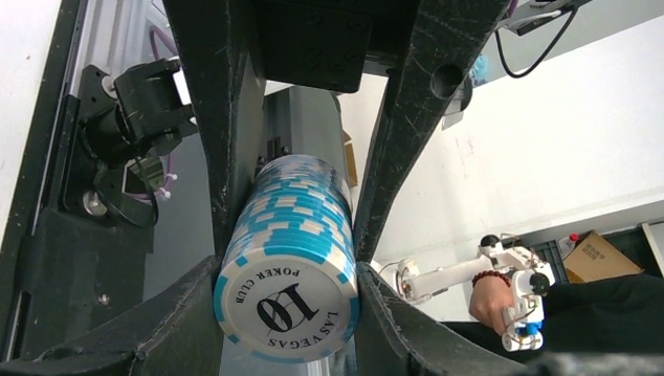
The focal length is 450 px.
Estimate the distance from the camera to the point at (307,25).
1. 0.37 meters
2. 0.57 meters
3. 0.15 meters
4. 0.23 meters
3

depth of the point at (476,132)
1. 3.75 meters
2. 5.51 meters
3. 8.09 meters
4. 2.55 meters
4

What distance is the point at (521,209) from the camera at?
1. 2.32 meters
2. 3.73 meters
1

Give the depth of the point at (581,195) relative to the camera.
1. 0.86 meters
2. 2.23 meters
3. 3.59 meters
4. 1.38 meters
2

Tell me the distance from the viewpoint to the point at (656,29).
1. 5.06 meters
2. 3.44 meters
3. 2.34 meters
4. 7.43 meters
3

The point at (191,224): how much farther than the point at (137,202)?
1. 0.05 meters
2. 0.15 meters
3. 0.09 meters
3

